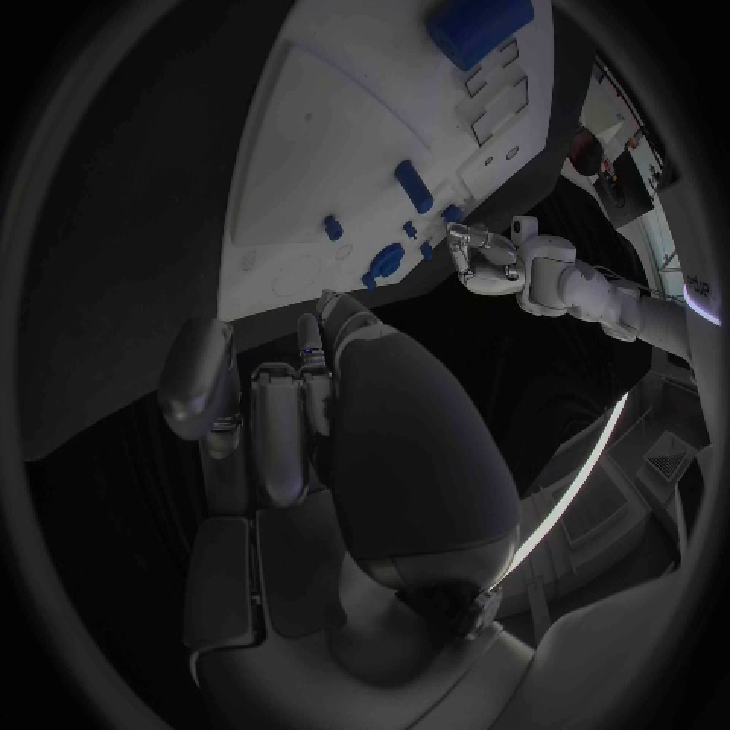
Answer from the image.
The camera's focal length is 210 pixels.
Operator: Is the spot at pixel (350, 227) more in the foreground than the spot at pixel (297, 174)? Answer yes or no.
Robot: No
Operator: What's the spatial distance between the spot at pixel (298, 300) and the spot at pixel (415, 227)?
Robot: 19.0 centimeters
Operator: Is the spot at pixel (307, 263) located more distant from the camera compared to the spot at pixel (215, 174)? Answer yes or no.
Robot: Yes
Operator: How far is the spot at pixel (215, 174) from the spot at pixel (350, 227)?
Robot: 12.5 centimeters
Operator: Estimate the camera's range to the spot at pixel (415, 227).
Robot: 26.9 centimeters
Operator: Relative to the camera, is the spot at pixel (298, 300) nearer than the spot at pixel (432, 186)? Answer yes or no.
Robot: No
